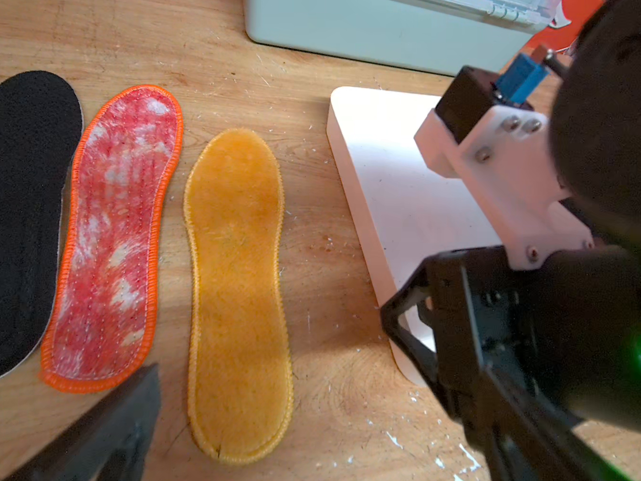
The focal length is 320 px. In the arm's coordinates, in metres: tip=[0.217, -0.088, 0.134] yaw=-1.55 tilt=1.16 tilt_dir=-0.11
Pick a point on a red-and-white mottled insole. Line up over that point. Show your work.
Red-and-white mottled insole: pixel (97, 342)
Where the gripper would land: (256, 424)
Error right in the picture ~ -0.096 m
Error up in the picture ~ 0.035 m
Picture right, in the arm's axes = (cos(yaw), sin(yaw)) = (cos(-1.55), sin(-1.55)) = (0.021, -1.000)
Picture up, in the arm's axes = (-sin(yaw), cos(yaw)) = (1.000, 0.021)
Move = error right * picture right + error up * picture up = -0.096 * (0.021, -1.000) + 0.035 * (1.000, 0.021) = (0.033, 0.097) m
New position = tip + move = (0.217, -0.088) + (0.033, 0.097) = (0.250, 0.009) m
Length of the move = sqrt(0.033**2 + 0.097**2) = 0.102 m
Lined up to begin with (within 0.02 m)? 0.102 >= 0.02, so no
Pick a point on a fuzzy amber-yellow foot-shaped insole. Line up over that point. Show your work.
Fuzzy amber-yellow foot-shaped insole: pixel (240, 383)
Where the gripper would land: (256, 424)
Error right in the picture ~ -0.012 m
Error up in the picture ~ 0.019 m
Picture right, in the arm's axes = (cos(yaw), sin(yaw)) = (cos(-1.55), sin(-1.55)) = (0.021, -1.000)
Picture up, in the arm's axes = (-sin(yaw), cos(yaw)) = (1.000, 0.021)
Move = error right * picture right + error up * picture up = -0.012 * (0.021, -1.000) + 0.019 * (1.000, 0.021) = (0.019, 0.012) m
New position = tip + move = (0.217, -0.088) + (0.019, 0.012) = (0.236, -0.076) m
Length of the move = sqrt(0.019**2 + 0.012**2) = 0.022 m
Lined up to begin with (within 0.02 m)? 0.022 >= 0.02, so no
